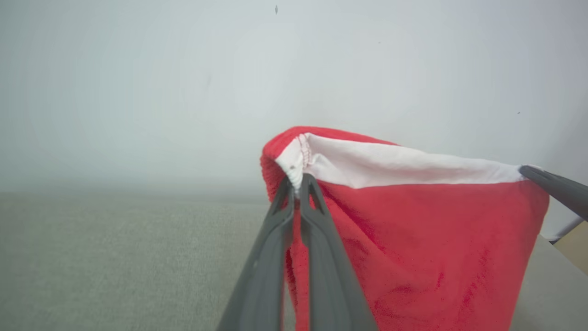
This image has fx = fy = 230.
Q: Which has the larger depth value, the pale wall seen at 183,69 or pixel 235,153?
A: Pixel 235,153
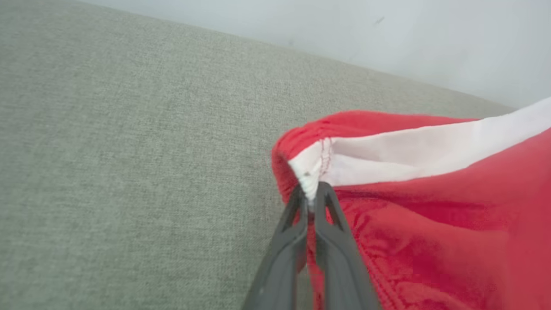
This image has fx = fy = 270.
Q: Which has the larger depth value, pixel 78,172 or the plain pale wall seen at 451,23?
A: The plain pale wall seen at 451,23
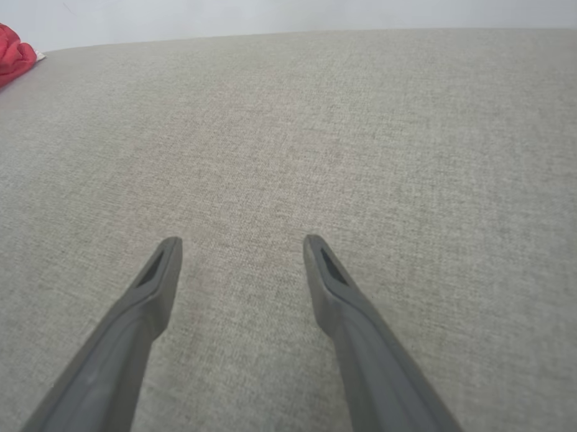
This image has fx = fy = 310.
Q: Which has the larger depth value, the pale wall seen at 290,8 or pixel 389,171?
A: The pale wall seen at 290,8
